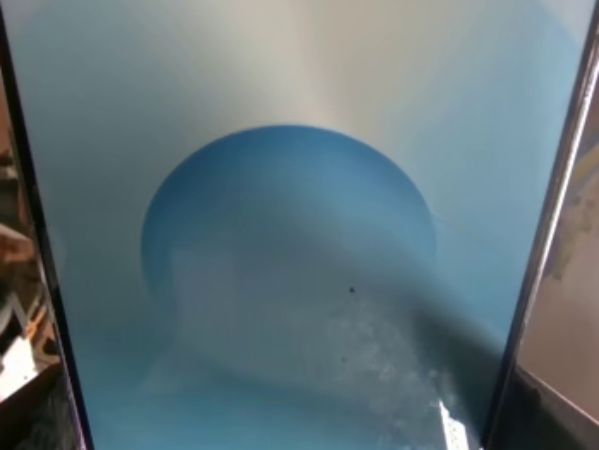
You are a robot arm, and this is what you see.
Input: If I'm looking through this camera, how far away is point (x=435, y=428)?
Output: about 9.4 cm
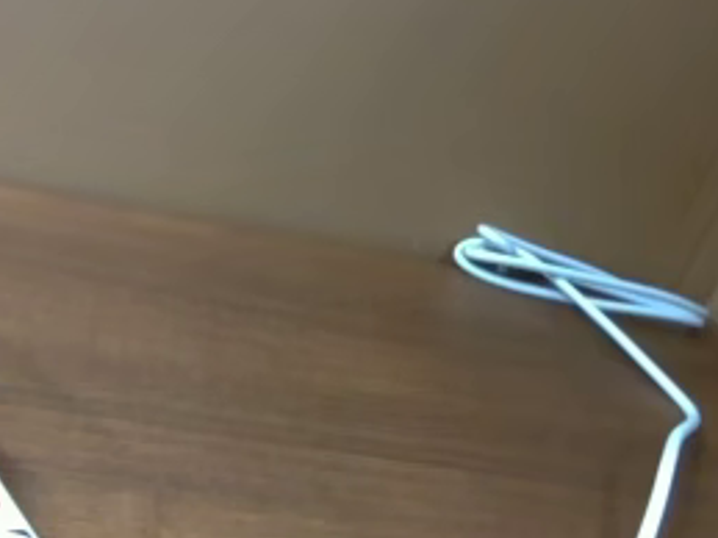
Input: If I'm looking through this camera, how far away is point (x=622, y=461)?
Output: about 51.7 cm
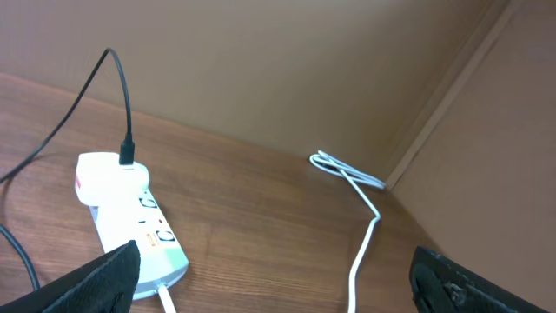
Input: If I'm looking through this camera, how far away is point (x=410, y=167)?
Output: about 75.4 cm
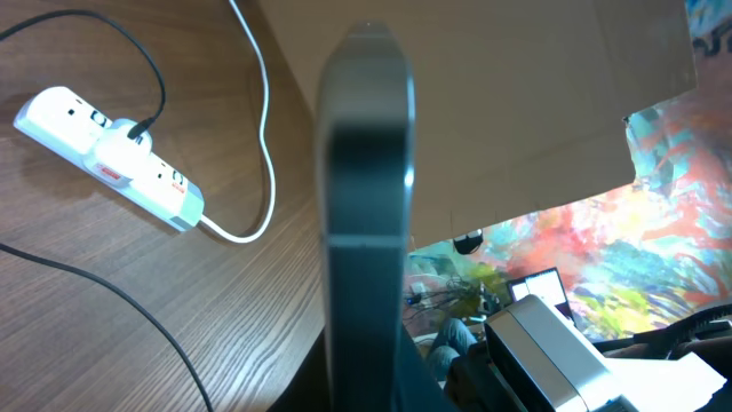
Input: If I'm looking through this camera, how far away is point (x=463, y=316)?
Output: about 234.6 cm
